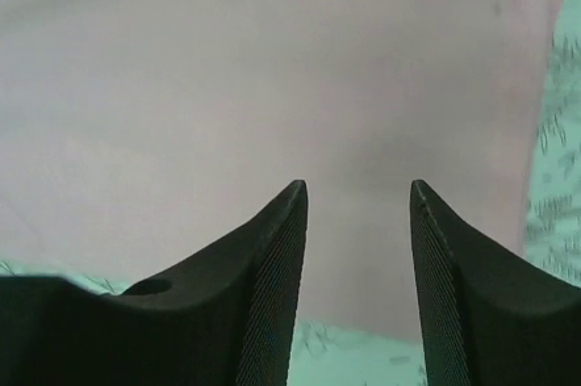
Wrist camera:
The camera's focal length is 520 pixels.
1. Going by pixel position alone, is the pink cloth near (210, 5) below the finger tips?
No.
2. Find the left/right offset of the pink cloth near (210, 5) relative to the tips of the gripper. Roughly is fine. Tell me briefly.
0.06 meters left.
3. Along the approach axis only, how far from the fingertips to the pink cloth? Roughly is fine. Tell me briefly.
Estimated 0.10 meters.
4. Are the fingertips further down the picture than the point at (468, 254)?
No.
